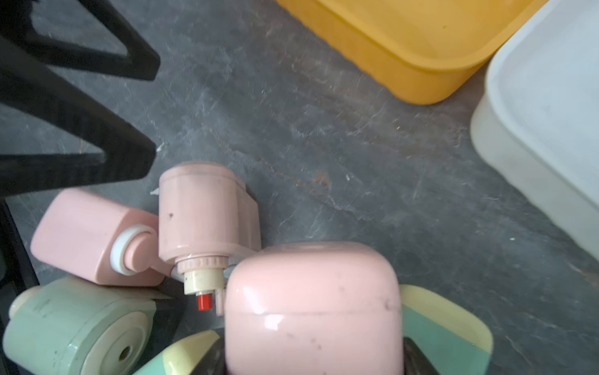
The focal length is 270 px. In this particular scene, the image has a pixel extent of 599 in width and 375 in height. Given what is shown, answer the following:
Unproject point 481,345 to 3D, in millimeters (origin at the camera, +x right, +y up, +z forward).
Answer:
(98, -79, 136)

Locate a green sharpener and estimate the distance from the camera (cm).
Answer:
(449,342), 13.8 cm

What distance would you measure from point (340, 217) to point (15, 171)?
20.8 cm

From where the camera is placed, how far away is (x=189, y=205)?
0.584ft

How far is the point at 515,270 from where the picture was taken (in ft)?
0.694

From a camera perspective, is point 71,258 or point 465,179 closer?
point 71,258

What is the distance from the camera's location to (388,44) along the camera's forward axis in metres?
0.215

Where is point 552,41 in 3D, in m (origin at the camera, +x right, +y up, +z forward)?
(0.249, 0.133, 0.255)

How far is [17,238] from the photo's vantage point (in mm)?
294

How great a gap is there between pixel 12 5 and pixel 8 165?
0.107m

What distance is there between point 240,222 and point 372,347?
0.143m

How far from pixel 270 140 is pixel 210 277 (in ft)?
0.496

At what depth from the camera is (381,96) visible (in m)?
0.285

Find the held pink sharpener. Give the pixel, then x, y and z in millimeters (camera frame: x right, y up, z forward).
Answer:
(312, 313), at (4, -32, 72)

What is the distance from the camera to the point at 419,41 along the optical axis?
0.971 ft

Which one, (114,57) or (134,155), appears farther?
(114,57)

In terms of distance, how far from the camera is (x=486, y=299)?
8.21 inches

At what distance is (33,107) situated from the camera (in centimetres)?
7.8
